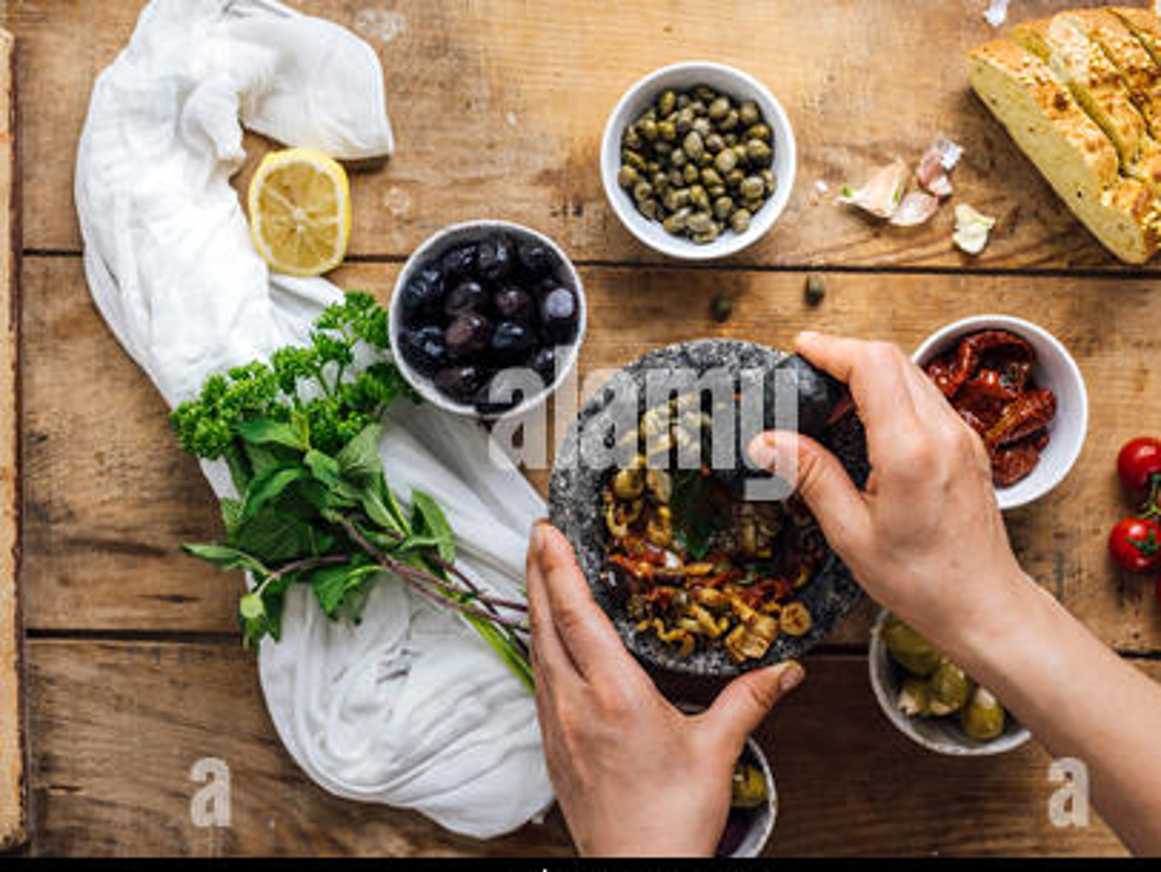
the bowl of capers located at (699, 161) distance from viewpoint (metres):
0.82
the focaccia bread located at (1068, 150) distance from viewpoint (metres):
0.81
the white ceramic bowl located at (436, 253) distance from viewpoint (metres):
0.80
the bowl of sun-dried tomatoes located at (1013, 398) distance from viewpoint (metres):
0.80
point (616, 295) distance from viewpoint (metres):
0.86
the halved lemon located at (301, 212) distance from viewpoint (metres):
0.83
